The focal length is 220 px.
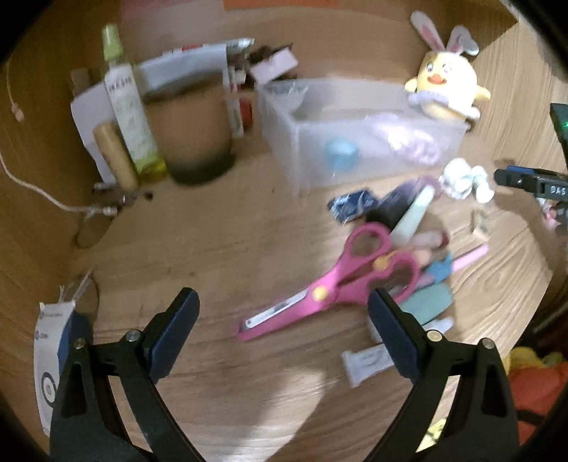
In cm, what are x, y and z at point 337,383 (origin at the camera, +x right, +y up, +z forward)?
(3.3, -9.5, 10.8)

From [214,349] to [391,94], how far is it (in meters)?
0.422

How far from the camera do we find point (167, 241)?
18.5 cm

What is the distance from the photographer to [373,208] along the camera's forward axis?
17.7cm

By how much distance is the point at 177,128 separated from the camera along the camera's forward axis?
0.561 feet

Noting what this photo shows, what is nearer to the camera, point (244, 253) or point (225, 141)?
point (244, 253)

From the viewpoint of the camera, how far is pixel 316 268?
162 millimetres

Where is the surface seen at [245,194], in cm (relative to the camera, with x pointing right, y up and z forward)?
(-3.9, 3.7, 21.8)

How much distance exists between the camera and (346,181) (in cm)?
21.4

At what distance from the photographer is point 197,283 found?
0.158m

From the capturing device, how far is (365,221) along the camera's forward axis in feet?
0.580

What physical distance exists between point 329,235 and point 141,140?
0.231 meters

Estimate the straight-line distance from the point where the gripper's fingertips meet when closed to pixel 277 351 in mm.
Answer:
44

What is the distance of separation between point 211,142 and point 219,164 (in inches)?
1.19

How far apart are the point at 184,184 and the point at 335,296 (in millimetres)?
203

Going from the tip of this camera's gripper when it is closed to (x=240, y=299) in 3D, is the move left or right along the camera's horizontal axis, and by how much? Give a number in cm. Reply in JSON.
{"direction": "left", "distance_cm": 3.1}

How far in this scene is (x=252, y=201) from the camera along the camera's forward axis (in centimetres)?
21.1

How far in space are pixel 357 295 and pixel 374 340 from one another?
0.035 meters

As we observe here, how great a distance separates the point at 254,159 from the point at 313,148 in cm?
11.1

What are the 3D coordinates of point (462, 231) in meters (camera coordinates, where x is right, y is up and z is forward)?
(0.188, -0.001, 0.173)

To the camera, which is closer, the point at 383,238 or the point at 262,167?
the point at 383,238

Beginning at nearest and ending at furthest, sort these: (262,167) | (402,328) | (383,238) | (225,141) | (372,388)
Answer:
1. (402,328)
2. (372,388)
3. (383,238)
4. (225,141)
5. (262,167)

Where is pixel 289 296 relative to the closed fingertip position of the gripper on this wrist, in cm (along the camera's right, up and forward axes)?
(0.4, -1.2, 1.9)

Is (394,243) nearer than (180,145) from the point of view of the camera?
Yes

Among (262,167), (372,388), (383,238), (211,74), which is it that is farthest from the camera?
(262,167)

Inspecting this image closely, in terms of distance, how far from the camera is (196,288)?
15.5cm

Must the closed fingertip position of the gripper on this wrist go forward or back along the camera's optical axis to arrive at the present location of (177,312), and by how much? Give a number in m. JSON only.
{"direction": "back", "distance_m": 0.049}
